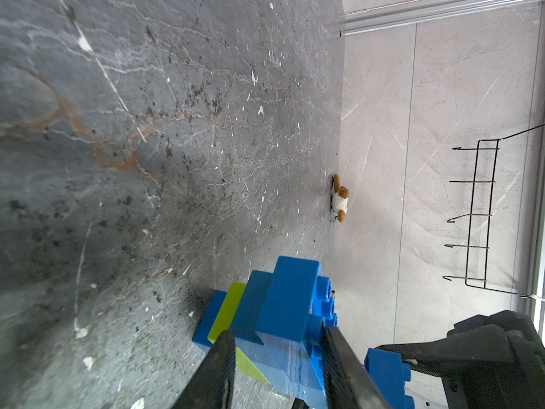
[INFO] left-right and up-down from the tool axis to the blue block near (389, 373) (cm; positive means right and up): (6, -6)
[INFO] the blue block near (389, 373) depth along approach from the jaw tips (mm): 24
